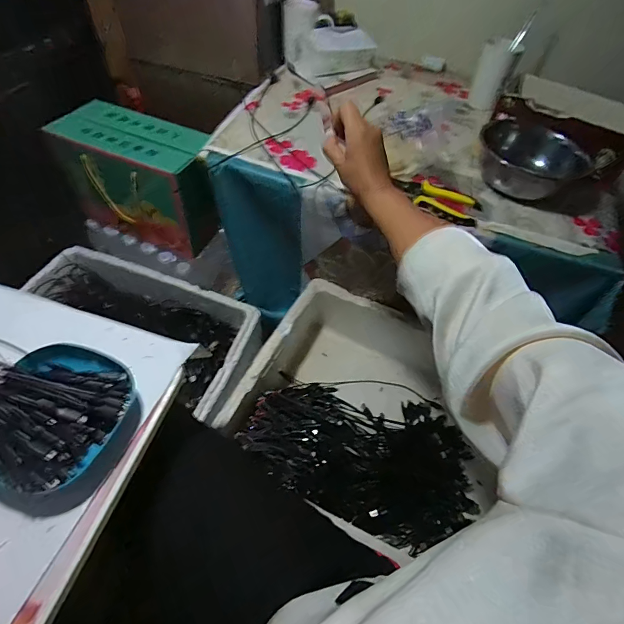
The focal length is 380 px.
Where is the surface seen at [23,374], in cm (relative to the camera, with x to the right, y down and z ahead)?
(-29.1, 6.3, 38.4)

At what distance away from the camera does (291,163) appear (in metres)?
0.662

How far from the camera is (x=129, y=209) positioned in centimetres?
87.5

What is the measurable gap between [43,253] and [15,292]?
46.7 centimetres

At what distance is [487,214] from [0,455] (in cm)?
71.4

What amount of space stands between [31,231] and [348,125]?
776 mm

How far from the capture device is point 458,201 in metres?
0.611

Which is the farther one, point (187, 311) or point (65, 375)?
point (187, 311)

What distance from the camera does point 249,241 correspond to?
0.801 meters

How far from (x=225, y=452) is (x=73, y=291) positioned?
2.190 feet

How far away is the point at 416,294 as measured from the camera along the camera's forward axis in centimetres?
42.0

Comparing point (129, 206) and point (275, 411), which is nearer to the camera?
point (275, 411)

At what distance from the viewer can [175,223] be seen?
865 millimetres

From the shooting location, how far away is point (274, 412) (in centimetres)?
70.2

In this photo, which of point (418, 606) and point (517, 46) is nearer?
point (418, 606)

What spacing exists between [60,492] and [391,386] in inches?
25.57

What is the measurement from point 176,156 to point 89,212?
342 millimetres

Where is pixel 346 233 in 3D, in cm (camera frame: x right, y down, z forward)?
(6.2, -14.1, 68.1)

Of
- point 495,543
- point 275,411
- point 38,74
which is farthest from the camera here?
point 38,74

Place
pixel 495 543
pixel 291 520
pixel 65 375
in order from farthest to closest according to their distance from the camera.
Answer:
pixel 291 520
pixel 65 375
pixel 495 543

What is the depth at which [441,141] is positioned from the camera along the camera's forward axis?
715 mm

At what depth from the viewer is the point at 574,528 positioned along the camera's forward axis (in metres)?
0.203

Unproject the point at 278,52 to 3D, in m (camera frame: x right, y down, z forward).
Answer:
(-0.075, -0.587, 0.859)
